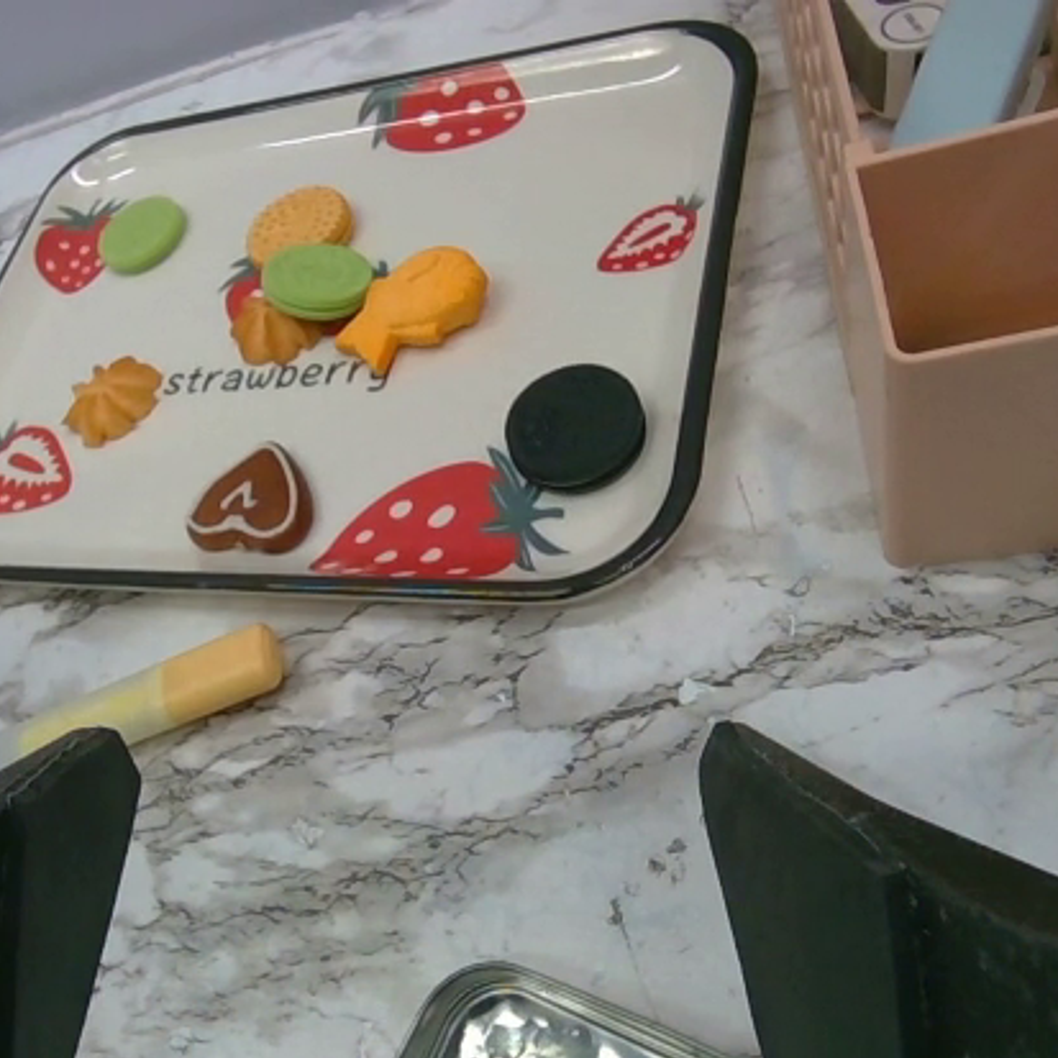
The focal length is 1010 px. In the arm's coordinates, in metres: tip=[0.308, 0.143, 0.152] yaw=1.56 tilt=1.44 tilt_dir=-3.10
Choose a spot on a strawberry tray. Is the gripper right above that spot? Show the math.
Strawberry tray: at (577, 165)
Spot straight below the gripper: (616, 963)
Offset right in the image ≈ 0.019 m (measured in the arm's xy plane; from this camera angle, the point appears left of the landing spot)
Offset up in the image ≈ 0.304 m
Image right, in the arm's axes = (cos(yaw), sin(yaw)) = (cos(1.56), sin(1.56)) = (0.011, 1.000)
Image up, in the arm's axes = (-sin(yaw), cos(yaw)) = (-1.000, 0.011)
Move = offset right * image right + offset up * image up = 0.019 * (0.011, 1.000) + 0.304 * (-1.000, 0.011) = (-0.304, 0.022) m
New position = tip + move = (0.308, 0.143) + (-0.304, 0.022) = (0.004, 0.165) m
Length of the move = sqrt((-0.304)^2 + 0.022^2) = 0.305 m
Lined up (within 0.02 m)? 0.305 >= 0.02, so no
